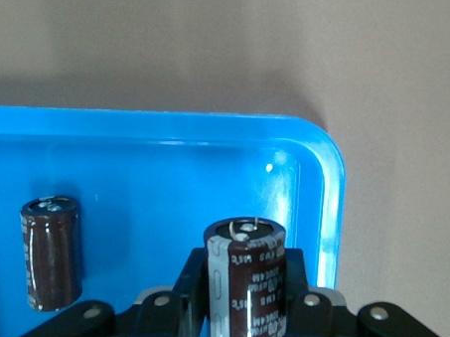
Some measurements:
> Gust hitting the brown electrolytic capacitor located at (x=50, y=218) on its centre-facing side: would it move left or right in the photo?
left
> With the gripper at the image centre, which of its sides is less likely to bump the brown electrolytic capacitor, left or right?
right
